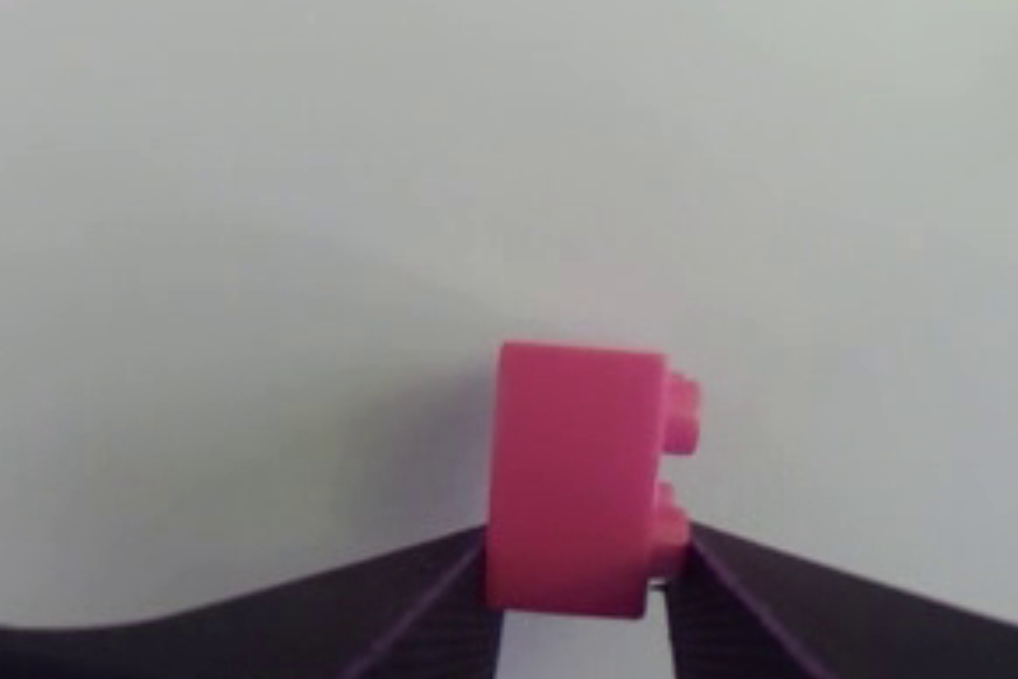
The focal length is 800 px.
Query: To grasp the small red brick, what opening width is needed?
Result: Something like 22 millimeters.
